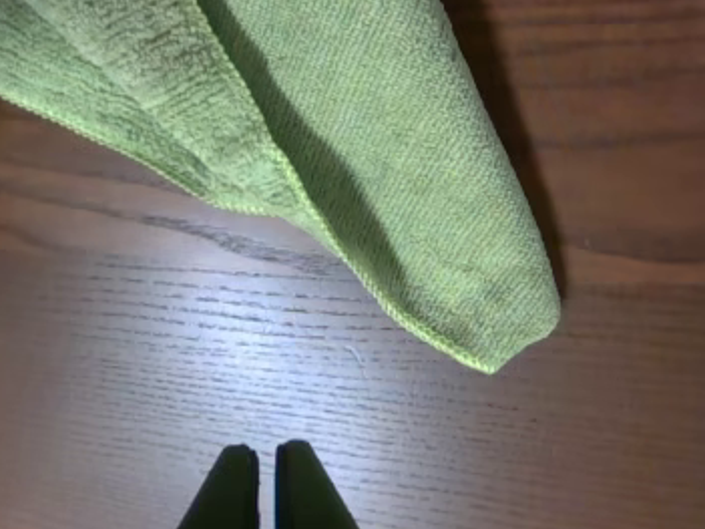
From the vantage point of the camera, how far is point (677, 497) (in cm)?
24.6

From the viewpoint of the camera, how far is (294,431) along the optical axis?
0.27 metres

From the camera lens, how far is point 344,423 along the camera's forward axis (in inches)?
10.20

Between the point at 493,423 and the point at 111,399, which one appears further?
the point at 111,399

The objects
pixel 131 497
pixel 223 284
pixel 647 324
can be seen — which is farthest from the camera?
pixel 131 497

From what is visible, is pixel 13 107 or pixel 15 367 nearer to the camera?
pixel 13 107

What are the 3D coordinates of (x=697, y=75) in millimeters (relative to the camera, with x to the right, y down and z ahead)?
(95, -53, 195)

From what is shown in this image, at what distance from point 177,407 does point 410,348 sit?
0.10 metres

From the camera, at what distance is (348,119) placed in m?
0.19

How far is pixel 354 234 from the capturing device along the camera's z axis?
0.21 metres

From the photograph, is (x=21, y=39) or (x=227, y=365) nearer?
(x=21, y=39)

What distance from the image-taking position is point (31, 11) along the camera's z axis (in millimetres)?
189

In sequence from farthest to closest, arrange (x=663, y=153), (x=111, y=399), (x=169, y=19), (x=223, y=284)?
(x=111, y=399), (x=223, y=284), (x=663, y=153), (x=169, y=19)

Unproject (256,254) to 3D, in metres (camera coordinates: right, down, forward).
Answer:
(-0.036, -0.004, 0.238)

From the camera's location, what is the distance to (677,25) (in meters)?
0.19

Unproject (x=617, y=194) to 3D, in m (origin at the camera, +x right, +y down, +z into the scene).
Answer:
(0.079, -0.021, 0.210)

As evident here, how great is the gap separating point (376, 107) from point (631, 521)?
0.584 ft

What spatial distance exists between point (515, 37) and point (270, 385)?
152 millimetres

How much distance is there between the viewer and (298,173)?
0.20 meters

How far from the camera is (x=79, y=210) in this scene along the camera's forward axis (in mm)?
244

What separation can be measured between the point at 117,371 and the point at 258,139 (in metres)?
0.14

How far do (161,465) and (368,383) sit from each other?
0.354ft

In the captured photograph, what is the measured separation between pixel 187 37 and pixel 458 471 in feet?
0.61
